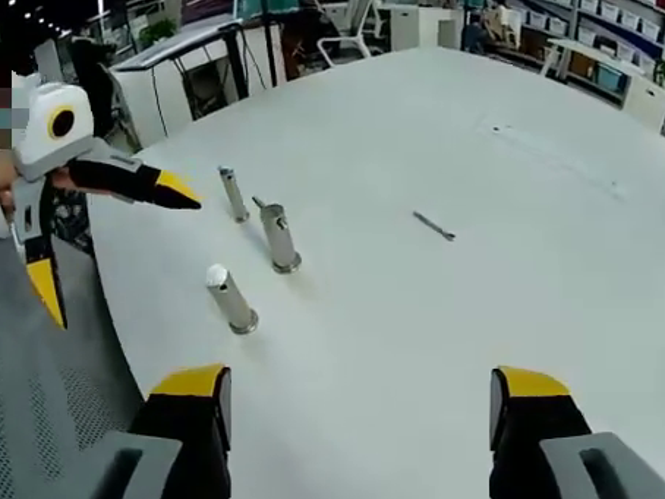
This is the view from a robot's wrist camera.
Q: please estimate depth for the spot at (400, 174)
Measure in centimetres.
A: ~36.7 centimetres
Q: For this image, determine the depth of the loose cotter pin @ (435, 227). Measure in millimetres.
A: ~303 millimetres
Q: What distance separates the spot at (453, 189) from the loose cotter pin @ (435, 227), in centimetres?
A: ~7.2 centimetres
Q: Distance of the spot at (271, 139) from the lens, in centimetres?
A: ~46.1 centimetres
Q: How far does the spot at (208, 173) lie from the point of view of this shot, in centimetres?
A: ~41.0 centimetres
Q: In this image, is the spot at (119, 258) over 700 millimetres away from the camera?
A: nope
